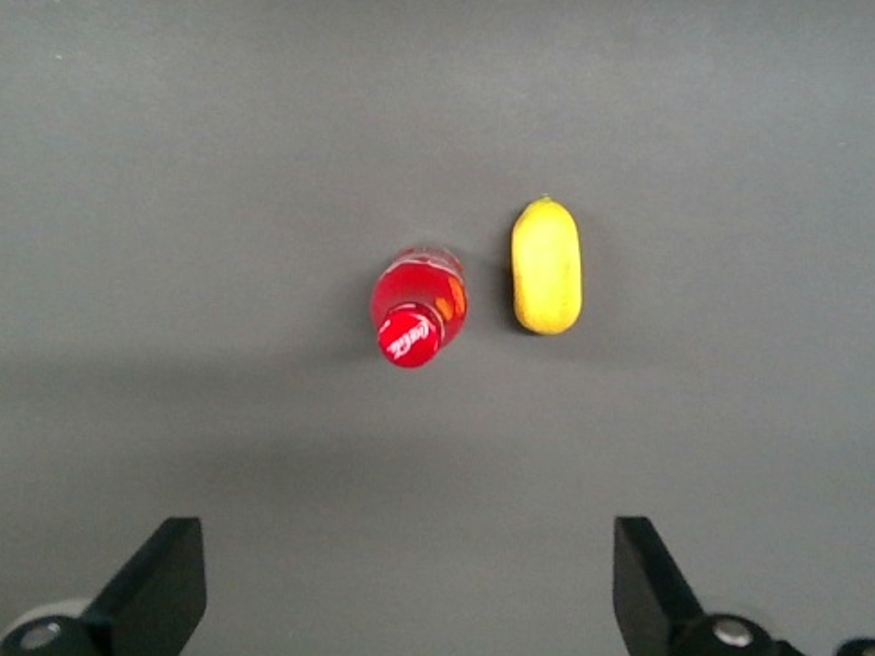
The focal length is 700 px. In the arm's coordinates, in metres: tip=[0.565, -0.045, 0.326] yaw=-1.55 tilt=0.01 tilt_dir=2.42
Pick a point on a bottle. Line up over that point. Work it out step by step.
Bottle: at (422, 306)
Spot straight below the gripper: (426, 366)
Gap right in the image ≈ -0.002 m
Gap up in the image ≈ 0.024 m
Image right, in the arm's axes = (cos(yaw), sin(yaw)) = (cos(-1.55), sin(-1.55)) = (0.021, -1.000)
Image up, in the arm's axes = (-sin(yaw), cos(yaw)) = (1.000, 0.021)
Move = gap right × image right + gap up × image up = -0.002 × (0.021, -1.000) + 0.024 × (1.000, 0.021) = (0.024, 0.003) m
Target = tip + move = (0.565, -0.045) + (0.024, 0.003) = (0.589, -0.042) m
Length of the move = √(0.024² + 0.003²) = 0.024 m
Already lined up (within 0.02 m)? 0.024 ≥ 0.02, so no
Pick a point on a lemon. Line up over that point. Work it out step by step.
Lemon: at (545, 270)
Spot straight below the gripper: (426, 366)
Gap right in the image ≈ 0.071 m
Gap up in the image ≈ 0.027 m
Image right, in the arm's axes = (cos(yaw), sin(yaw)) = (cos(-1.55), sin(-1.55)) = (0.021, -1.000)
Image up, in the arm's axes = (-sin(yaw), cos(yaw)) = (1.000, 0.021)
Move = gap right × image right + gap up × image up = 0.071 × (0.021, -1.000) + 0.027 × (1.000, 0.021) = (0.028, -0.070) m
Target = tip + move = (0.565, -0.045) + (0.028, -0.070) = (0.593, -0.115) m
Length of the move = √(0.028² + (-0.070)²) = 0.075 m
Already lined up (within 0.02 m)? 0.075 ≥ 0.02, so no
